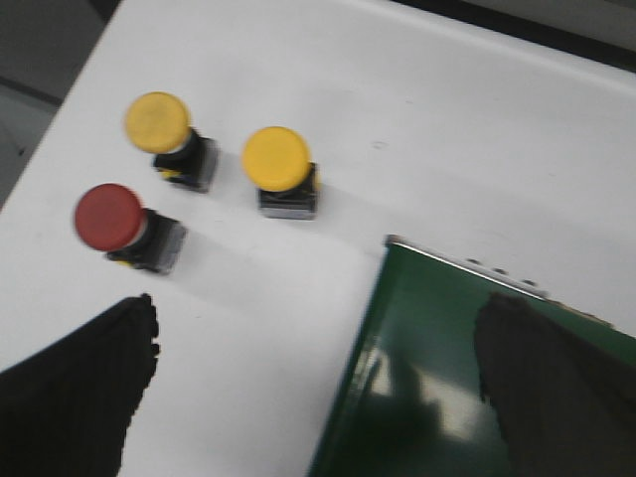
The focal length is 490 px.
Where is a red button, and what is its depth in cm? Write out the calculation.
Location: (109, 213)
Edges: (78, 202), (138, 232)
Span in the image = √((138 − 78)² + (232 − 202)²) = 67 px
Actual span ≈ 3.8 cm
Distance from the camera = focal length × actual span / span in the image = 490 × 3.8 / 67 = 27.8 cm
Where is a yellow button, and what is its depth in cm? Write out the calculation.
Location: (276, 164)
Edges: (242, 159), (309, 159)
Span in the image = 309 − 242 = 67 px
Actual span ≈ 3.7 cm
Distance from the camera = focal length × actual span / span in the image = 490 × 3.7 / 67 = 27.1 cm
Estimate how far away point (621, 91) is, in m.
0.349
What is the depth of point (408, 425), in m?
0.231
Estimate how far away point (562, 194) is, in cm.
32.8
